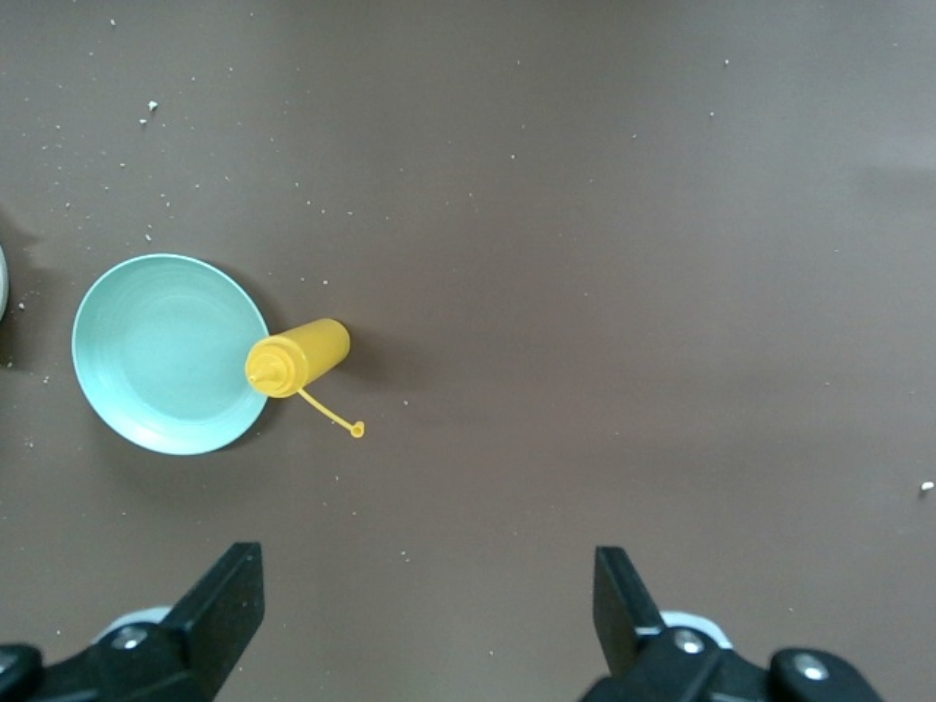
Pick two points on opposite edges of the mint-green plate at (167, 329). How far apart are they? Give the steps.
Real size ≈ 19.6 cm
Opposite edges: (167, 452), (171, 255)
Size in the image = sqrt((171 - 167)^2 + (452 - 255)^2) = 197 px
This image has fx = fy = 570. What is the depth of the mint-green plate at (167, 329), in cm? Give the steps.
Depth = focal length * real size / size in the image = 570 * 19.6 / 197 = 56.7 cm
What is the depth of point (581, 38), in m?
0.510
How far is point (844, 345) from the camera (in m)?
0.553
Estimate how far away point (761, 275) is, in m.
0.543
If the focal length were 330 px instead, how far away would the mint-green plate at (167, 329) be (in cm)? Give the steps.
Depth = focal length * real size / size in the image = 330 * 19.6 / 197 = 32.8 cm
